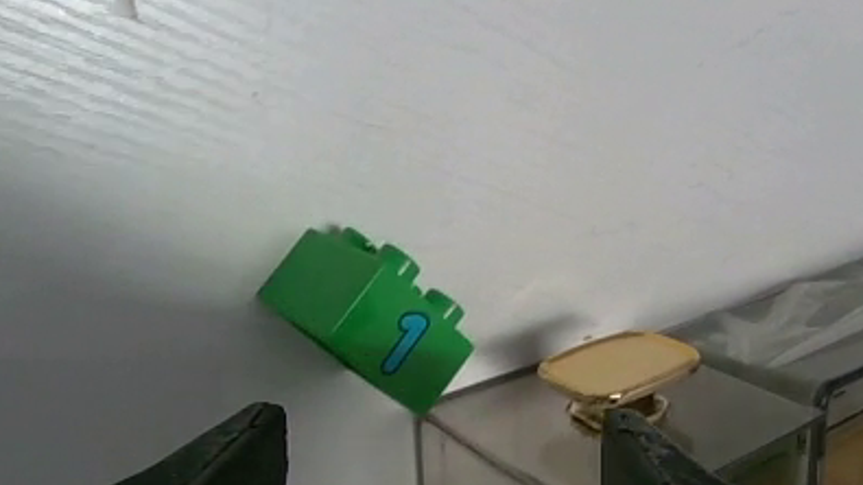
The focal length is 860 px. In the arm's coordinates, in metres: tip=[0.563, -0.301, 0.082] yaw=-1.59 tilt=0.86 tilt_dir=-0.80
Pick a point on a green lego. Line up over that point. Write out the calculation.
Green lego: at (344, 289)
Going straight down, the gripper lands at: (361, 382)
Error right in the image ≈ 0.000 m
Error up in the image ≈ 0.018 m
Image right, in the arm's axes = (cos(yaw), sin(yaw)) = (cos(-1.59), sin(-1.59)) = (-0.019, -1.000)
Image up, in the arm's axes = (-sin(yaw), cos(yaw)) = (1.000, -0.019)
Move = error right × image right + error up × image up = 0.000 × (-0.019, -1.000) + 0.018 × (1.000, -0.019) = (0.018, 0.000) m
New position = tip + move = (0.563, -0.301) + (0.018, 0.000) = (0.581, -0.301) m
Distance to move = √(0.018² + 0.000²) = 0.018 m
Lined up before the move (within 0.02 m)? 0.018 < 0.02, so yes
